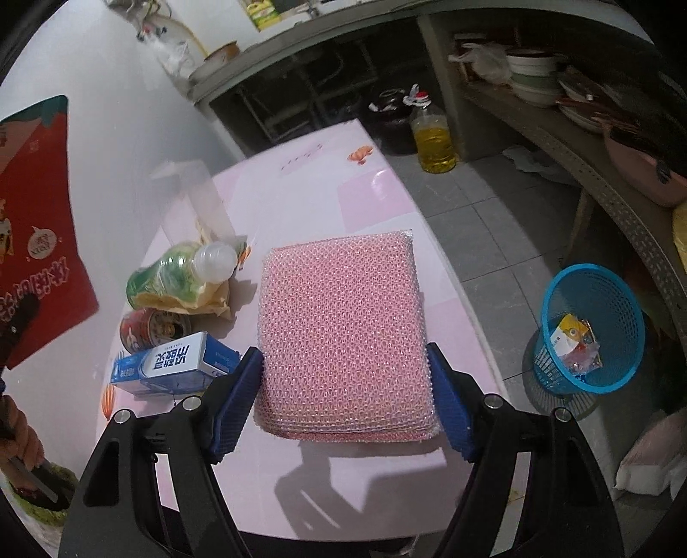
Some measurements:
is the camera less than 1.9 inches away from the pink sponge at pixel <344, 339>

no

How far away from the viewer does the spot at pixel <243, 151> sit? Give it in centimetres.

115

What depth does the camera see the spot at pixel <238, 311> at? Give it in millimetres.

261

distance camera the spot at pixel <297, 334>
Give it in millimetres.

117

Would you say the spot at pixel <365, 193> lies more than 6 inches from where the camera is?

yes

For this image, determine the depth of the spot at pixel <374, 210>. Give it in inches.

10

